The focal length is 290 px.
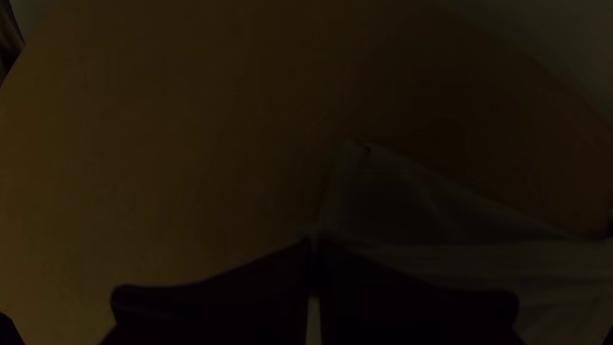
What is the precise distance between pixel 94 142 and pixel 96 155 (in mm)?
11

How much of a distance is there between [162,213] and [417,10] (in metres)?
0.33

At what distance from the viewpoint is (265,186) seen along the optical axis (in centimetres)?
17.3

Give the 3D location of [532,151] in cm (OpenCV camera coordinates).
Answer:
(23.7, -2.1, 23.7)

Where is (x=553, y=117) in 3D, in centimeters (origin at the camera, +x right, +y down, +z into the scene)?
(33.1, -7.4, 27.7)

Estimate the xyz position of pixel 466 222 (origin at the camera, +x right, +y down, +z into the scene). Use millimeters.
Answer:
(116, 36, 185)

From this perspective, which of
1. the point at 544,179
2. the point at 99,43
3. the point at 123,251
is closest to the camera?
the point at 123,251

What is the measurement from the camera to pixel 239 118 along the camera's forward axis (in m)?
0.18

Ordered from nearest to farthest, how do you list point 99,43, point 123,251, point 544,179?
point 123,251
point 99,43
point 544,179

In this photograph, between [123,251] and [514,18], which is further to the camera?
[514,18]

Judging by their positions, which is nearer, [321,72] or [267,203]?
[267,203]

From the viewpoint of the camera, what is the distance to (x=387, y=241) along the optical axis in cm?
16.4

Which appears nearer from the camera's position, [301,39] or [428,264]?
[428,264]

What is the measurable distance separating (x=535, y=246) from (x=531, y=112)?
16.8 cm

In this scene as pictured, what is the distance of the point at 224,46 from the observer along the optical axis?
206 mm

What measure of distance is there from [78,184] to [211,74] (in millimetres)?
122

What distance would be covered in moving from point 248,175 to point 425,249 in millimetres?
119

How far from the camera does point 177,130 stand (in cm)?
17.5

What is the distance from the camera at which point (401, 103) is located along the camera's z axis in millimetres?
216

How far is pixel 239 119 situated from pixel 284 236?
8.1 centimetres

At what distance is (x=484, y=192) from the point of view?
203mm

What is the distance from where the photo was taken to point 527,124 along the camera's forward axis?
251 millimetres

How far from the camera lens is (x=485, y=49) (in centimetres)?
28.5
